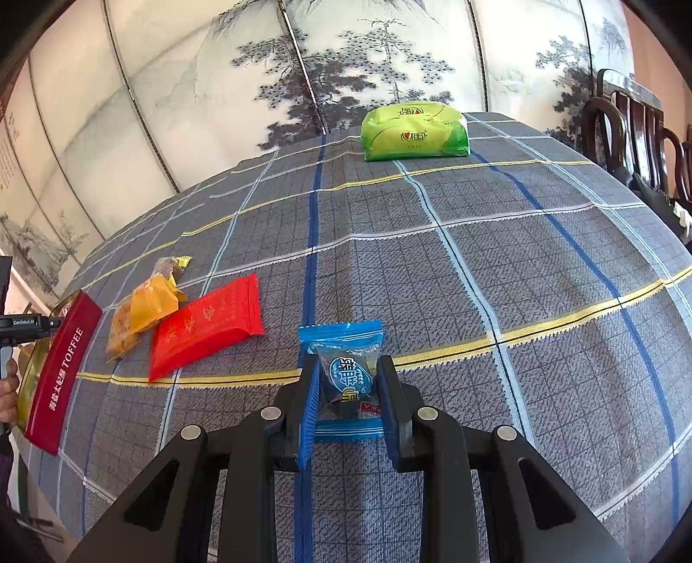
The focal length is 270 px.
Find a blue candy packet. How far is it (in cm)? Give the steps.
Position in the image: (347, 348)
Edges: (340, 323), (348, 419)
Span in pixels = sqrt((348 - 340)**2 + (419 - 323)**2) = 96 px
Actual span ~ 4.5 cm
Depth = focal length * actual span / span in pixels = 270 * 4.5 / 96 = 12.7 cm
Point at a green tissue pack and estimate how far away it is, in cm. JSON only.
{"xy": [409, 130], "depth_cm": 27.1}
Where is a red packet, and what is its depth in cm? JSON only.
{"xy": [224, 317], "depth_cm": 16.8}
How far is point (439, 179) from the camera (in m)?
0.248
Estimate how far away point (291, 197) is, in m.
0.300
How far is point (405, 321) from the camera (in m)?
0.146
